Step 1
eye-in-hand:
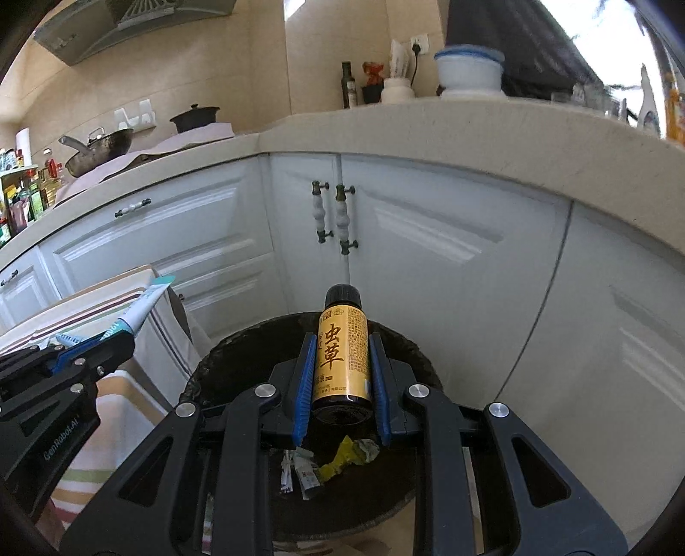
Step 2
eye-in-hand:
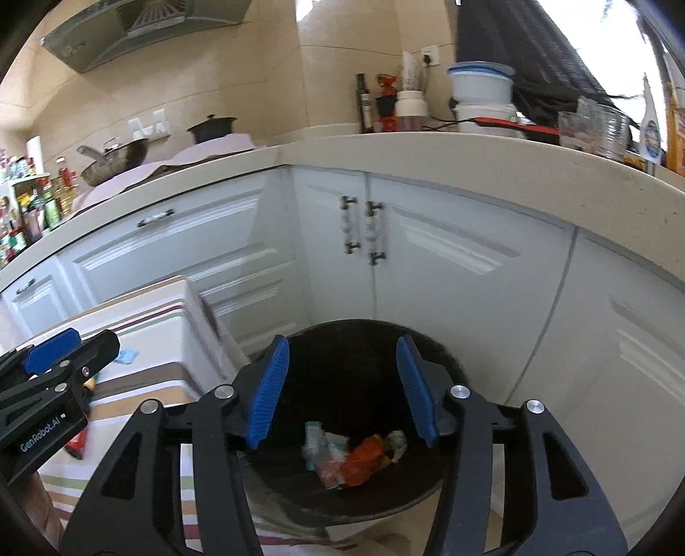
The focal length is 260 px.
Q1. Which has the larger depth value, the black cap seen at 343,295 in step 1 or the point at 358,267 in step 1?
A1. The point at 358,267 in step 1.

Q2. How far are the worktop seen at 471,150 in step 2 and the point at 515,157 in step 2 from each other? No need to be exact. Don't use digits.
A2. Five centimetres.

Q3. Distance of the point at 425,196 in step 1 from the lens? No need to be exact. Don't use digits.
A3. Twenty-seven centimetres.

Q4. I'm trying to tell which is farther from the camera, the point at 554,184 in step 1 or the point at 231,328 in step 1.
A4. The point at 231,328 in step 1.

